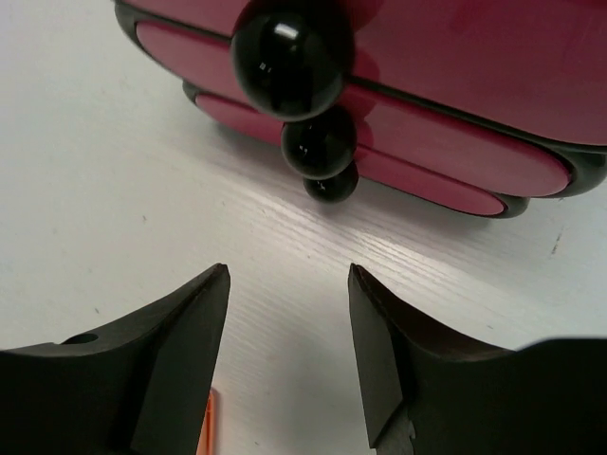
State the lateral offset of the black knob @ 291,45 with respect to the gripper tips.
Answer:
Right by 4 millimetres.
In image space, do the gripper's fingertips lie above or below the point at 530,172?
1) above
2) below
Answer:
2
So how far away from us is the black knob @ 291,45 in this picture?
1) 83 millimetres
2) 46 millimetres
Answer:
1
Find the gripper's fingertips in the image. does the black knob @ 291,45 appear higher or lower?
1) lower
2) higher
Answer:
2
